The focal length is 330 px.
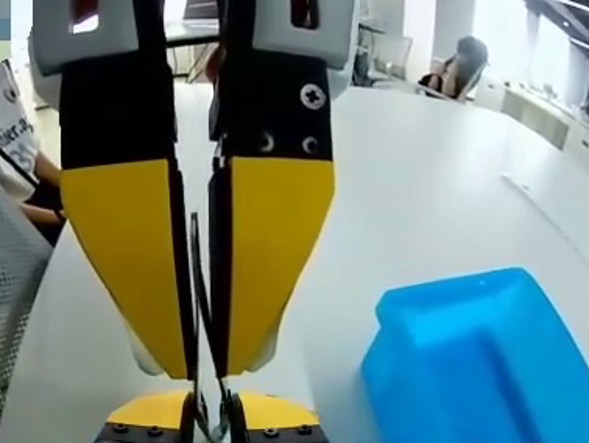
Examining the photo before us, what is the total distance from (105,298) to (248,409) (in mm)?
141

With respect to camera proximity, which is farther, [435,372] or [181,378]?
[435,372]

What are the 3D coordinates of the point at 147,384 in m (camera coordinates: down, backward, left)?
(0.084, -0.141, 0.072)

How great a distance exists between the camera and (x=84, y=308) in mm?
171

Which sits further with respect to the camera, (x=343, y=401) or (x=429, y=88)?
(x=429, y=88)

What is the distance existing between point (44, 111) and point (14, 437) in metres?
4.213

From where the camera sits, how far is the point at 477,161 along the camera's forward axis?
47.0 centimetres

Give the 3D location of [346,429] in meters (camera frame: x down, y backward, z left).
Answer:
(0.100, -0.138, -0.031)

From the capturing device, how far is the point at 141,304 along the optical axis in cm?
5.5

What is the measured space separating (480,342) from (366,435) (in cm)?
10.4

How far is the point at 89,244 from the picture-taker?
0.050 meters

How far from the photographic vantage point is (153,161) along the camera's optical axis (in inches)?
2.04

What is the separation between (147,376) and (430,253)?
0.231m

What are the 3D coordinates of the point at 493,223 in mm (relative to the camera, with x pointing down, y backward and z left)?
(-2, -320, -224)

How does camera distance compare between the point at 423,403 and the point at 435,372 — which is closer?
the point at 423,403

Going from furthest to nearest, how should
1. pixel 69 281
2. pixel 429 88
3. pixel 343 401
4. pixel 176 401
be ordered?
pixel 429 88, pixel 69 281, pixel 343 401, pixel 176 401

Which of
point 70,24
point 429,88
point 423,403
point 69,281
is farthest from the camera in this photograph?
point 429,88

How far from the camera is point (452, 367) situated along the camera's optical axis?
0.557 ft

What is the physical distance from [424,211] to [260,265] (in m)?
0.291

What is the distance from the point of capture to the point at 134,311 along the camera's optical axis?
5.5 centimetres

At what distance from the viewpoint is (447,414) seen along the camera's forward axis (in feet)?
0.476

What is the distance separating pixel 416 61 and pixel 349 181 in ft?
12.543

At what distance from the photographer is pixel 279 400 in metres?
0.097
